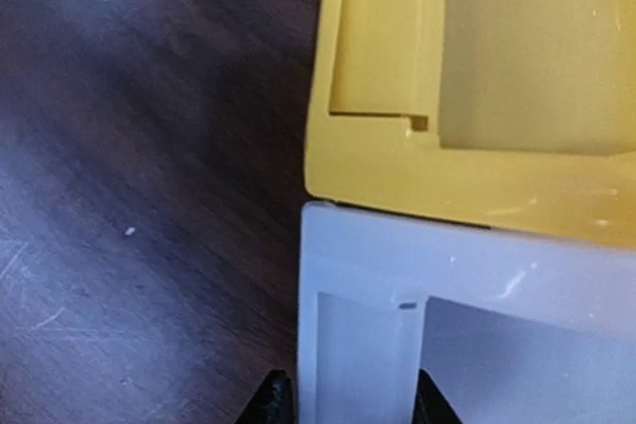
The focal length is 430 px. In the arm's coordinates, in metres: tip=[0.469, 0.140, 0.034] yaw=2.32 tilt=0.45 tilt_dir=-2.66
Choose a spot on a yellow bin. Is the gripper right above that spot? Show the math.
Yellow bin: pixel (529, 52)
Where the gripper would land: (346, 392)
Gap right in the picture ≈ 0.058 m
Gap up in the picture ≈ 0.086 m
Picture right, in the arm's axes = (cos(yaw), sin(yaw)) = (cos(2.32), sin(2.32)) = (-0.681, 0.732)
Picture up, in the arm's axes = (-sin(yaw), cos(yaw)) = (-0.732, -0.681)
Move = gap right × picture right + gap up × picture up = 0.058 × (-0.681, 0.732) + 0.086 × (-0.732, -0.681) = (-0.102, -0.016) m
Target = tip + move = (0.469, 0.140) + (-0.102, -0.016) = (0.367, 0.124) m
Distance to move = √((-0.102)² + (-0.016)²) = 0.103 m
Lined up (within 0.02 m)? 0.103 ≥ 0.02, so no
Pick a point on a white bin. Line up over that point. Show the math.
White bin: pixel (578, 355)
Where the gripper would land: (346, 392)
Gap right in the picture ≈ 0.079 m
Gap up in the picture ≈ -0.011 m (measured parallel to the ground, though from here the point appears above the landing spot)
Picture right, in the arm's axes = (cos(yaw), sin(yaw)) = (cos(2.32), sin(2.32)) = (-0.681, 0.732)
Picture up, in the arm's axes = (-sin(yaw), cos(yaw)) = (-0.732, -0.681)
Move = gap right × picture right + gap up × picture up = 0.079 × (-0.681, 0.732) + (-0.011) × (-0.732, -0.681) = (-0.046, 0.065) m
Target = tip + move = (0.469, 0.140) + (-0.046, 0.065) = (0.423, 0.205) m
Distance to move = √((-0.046)² + 0.065²) = 0.080 m
Lined up to begin with (within 0.02 m)? 0.080 ≥ 0.02, so no
